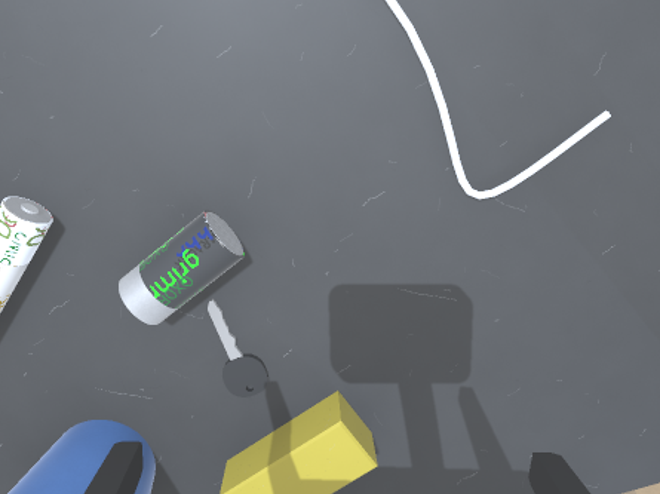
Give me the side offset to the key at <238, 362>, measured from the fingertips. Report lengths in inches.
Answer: Roughly 1.5 in left for the key at <238, 362>.
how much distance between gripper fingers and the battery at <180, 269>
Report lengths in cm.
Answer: 12.3 cm from the fingertips.
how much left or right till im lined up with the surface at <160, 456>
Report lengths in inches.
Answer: 3.2 in left, approximately.
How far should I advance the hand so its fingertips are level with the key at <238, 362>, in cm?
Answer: The key at <238, 362>: 12.9 cm.
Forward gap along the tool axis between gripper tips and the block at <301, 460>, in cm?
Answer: Approximately 10.5 cm.
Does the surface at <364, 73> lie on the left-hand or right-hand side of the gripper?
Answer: Confirmed: right.
